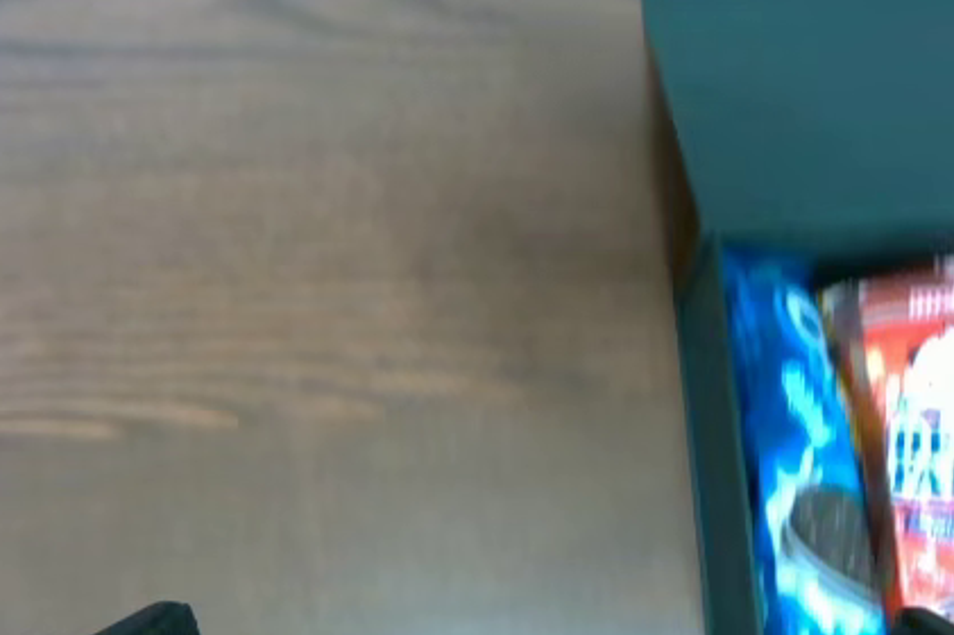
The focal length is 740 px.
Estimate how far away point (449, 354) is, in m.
0.369
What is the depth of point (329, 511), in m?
0.354
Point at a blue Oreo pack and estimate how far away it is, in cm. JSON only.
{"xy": [812, 529], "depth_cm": 25.8}
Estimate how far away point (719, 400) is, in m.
0.302
